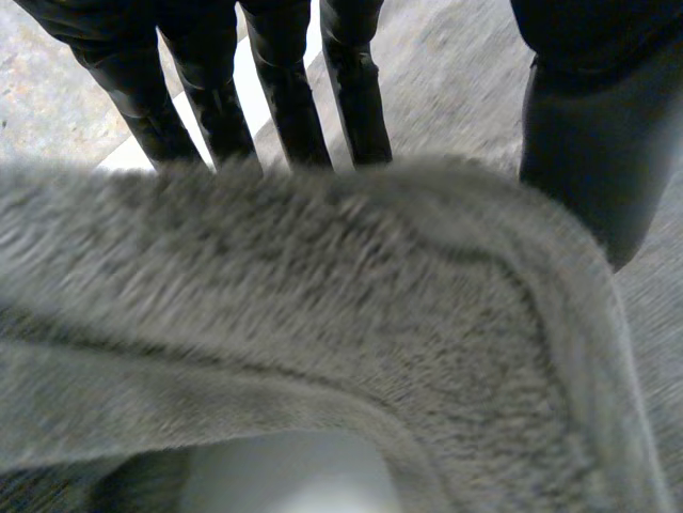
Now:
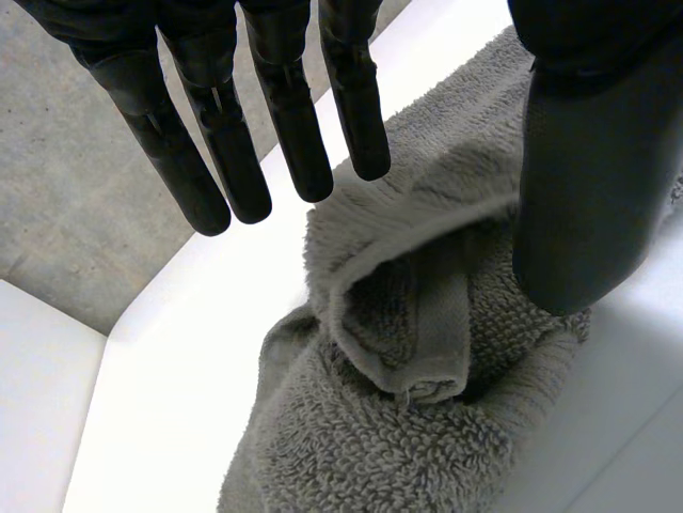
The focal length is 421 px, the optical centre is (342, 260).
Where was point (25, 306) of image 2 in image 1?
out of view
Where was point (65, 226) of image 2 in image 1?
out of view
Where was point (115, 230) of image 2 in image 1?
out of view
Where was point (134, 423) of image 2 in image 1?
out of view
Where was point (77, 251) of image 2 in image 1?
out of view
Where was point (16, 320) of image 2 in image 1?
out of view
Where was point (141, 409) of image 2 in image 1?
out of view
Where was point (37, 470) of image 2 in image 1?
out of view
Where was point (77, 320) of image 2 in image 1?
out of view
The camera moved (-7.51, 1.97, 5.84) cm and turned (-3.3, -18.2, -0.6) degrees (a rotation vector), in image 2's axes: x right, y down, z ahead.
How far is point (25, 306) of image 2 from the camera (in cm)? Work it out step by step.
In image 1: out of view, so can't triangulate
Depth by eye ≈ 50.0 cm
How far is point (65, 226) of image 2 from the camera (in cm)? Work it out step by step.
In image 1: out of view, so can't triangulate
Depth by eye ≈ 52.6 cm
